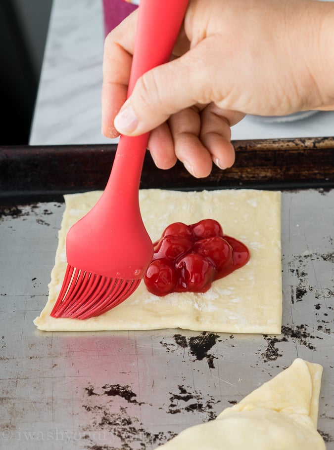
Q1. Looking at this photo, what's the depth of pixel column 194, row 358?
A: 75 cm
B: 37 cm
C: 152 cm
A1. B

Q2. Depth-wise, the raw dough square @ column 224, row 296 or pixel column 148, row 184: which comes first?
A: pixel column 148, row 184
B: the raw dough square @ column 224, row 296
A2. B

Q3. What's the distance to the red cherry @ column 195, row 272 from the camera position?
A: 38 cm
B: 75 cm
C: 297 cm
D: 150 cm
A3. A

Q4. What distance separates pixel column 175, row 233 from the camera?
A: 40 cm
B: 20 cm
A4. A

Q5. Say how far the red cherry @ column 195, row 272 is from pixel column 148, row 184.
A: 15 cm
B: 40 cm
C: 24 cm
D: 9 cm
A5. D

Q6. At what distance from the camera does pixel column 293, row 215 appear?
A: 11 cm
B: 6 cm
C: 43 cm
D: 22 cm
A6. C

